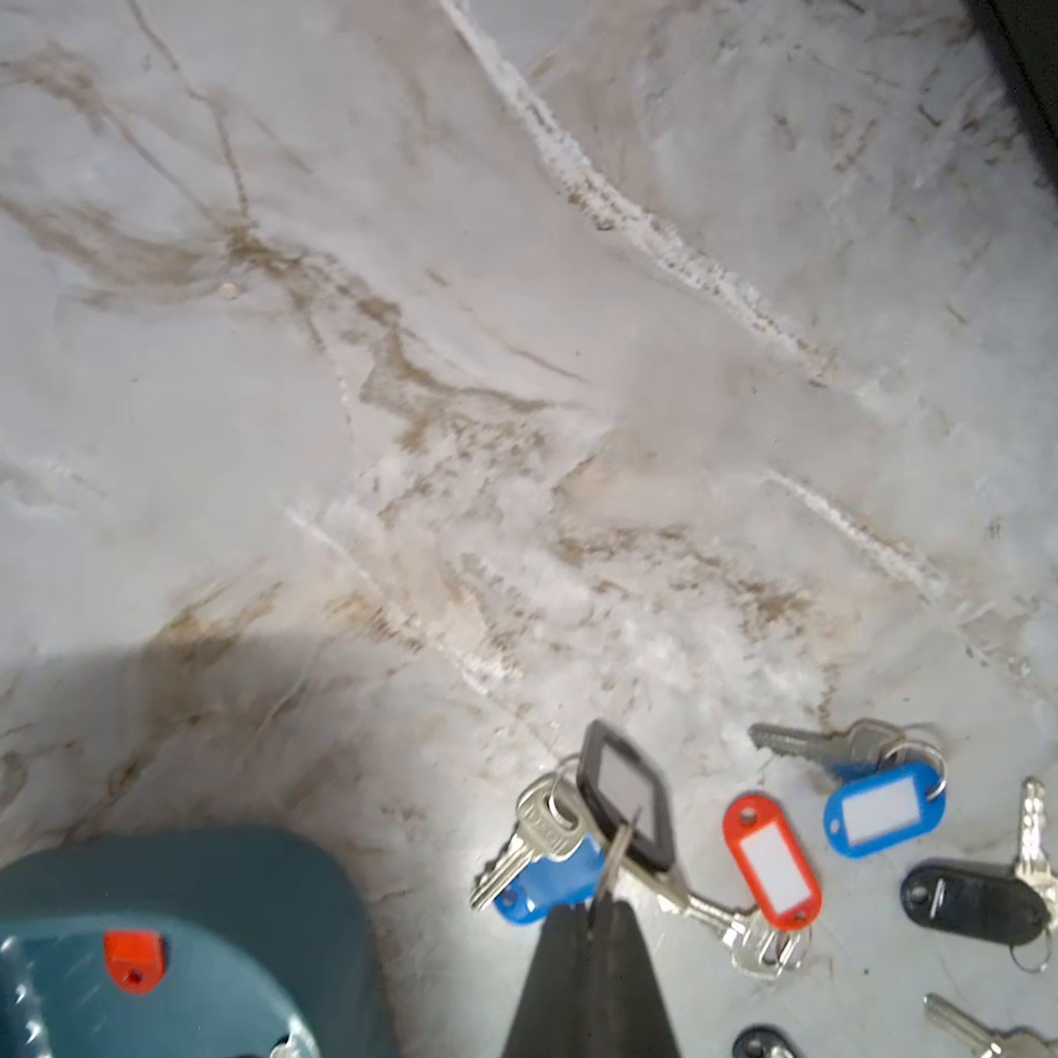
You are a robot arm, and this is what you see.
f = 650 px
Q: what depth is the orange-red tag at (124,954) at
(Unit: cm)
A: roughly 23.4 centimeters
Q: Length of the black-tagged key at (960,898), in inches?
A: roughly 1.9 inches
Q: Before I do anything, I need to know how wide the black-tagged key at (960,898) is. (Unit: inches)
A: roughly 0.9 inches
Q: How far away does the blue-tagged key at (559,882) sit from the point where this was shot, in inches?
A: roughly 8.9 inches
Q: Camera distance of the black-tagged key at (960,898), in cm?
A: roughly 22.4 centimeters
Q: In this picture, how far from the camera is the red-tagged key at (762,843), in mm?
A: roughly 224 millimeters
